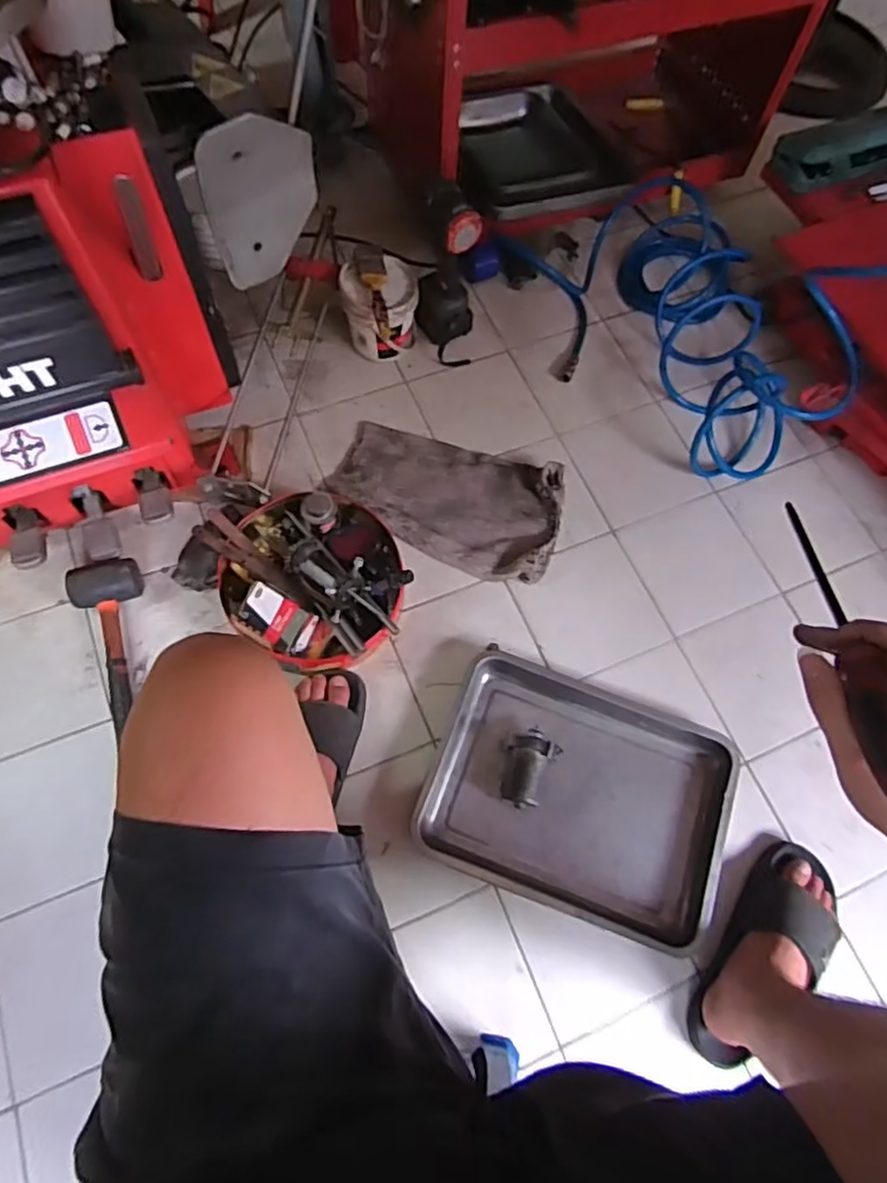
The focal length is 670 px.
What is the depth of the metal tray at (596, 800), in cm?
90.6
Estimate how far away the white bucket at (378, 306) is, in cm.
112.6
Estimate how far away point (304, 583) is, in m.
0.887
